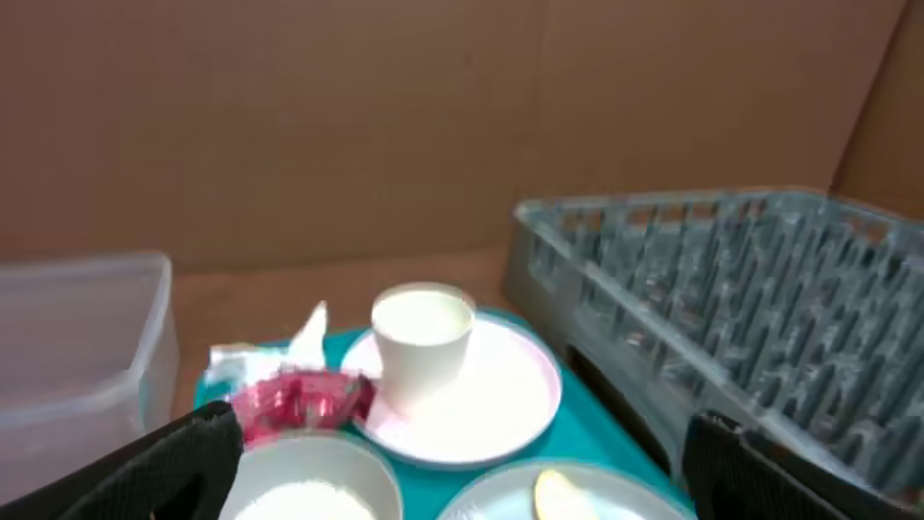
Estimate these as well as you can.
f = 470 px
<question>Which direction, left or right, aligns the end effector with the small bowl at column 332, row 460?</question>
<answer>left</answer>
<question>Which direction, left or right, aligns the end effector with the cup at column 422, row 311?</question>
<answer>left</answer>
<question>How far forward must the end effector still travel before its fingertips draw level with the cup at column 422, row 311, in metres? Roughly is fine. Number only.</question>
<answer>0.26</answer>
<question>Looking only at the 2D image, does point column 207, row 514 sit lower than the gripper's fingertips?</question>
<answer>yes</answer>
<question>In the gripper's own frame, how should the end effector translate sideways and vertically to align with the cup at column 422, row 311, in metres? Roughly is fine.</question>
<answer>left 0.03; down 0.13</answer>
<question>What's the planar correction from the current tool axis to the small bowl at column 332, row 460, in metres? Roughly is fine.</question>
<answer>left 0.08; down 0.17</answer>
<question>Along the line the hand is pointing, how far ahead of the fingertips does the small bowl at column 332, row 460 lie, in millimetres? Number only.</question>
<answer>140</answer>
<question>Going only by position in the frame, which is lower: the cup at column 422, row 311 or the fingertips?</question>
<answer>the fingertips</answer>
